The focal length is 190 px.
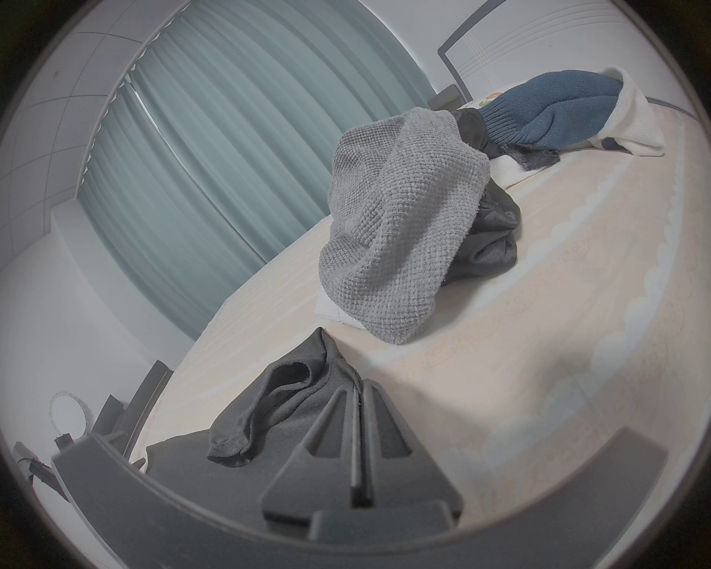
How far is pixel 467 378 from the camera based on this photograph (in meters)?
0.08

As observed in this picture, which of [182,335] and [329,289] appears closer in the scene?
[329,289]

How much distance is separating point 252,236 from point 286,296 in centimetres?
119.7

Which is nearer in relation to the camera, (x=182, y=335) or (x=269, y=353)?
(x=269, y=353)

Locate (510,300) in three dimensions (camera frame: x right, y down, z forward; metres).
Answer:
(0.090, 0.009, 0.092)

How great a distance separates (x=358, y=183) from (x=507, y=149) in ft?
0.70

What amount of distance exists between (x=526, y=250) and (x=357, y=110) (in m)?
1.32

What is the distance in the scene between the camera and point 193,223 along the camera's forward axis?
3.908ft

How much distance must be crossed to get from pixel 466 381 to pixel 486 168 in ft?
0.42

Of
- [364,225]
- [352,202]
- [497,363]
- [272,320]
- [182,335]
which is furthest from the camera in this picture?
[182,335]

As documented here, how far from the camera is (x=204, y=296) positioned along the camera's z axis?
154.9 cm

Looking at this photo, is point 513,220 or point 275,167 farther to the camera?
point 275,167

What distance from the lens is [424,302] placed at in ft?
0.28

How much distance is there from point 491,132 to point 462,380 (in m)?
0.28

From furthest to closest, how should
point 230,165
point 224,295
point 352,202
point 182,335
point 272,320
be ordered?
point 182,335, point 224,295, point 230,165, point 272,320, point 352,202

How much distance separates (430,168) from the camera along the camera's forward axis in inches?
3.50

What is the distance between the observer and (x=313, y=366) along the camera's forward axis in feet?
0.41

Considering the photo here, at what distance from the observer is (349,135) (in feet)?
0.46

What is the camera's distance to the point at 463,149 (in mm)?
94

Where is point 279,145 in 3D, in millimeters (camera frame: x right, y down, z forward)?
(-479, -877, 996)

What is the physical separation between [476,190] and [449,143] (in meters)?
0.03

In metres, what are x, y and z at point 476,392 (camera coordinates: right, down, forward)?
(0.056, 0.049, 0.072)

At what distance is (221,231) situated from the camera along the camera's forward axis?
1246 mm
